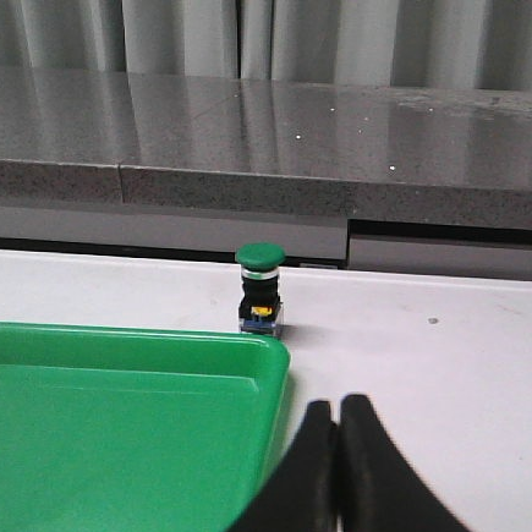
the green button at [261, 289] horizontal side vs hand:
left
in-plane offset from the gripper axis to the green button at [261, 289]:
left by 0.06 m; down by 0.10 m
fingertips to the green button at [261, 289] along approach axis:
0.33 m
